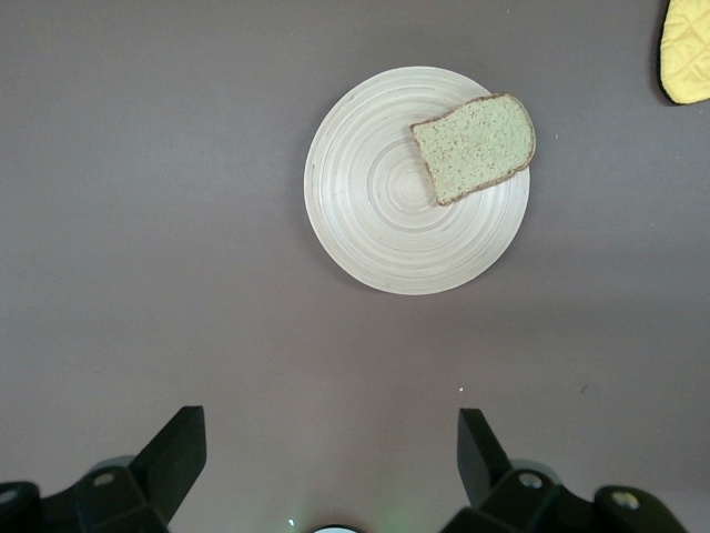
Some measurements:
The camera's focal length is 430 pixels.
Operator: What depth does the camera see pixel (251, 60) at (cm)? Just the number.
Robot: 60.0
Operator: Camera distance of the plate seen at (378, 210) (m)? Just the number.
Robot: 0.616
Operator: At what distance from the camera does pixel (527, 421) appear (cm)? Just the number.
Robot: 66.9
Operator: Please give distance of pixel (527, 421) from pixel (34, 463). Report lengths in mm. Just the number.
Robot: 811
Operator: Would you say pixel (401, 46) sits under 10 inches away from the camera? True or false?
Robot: False.
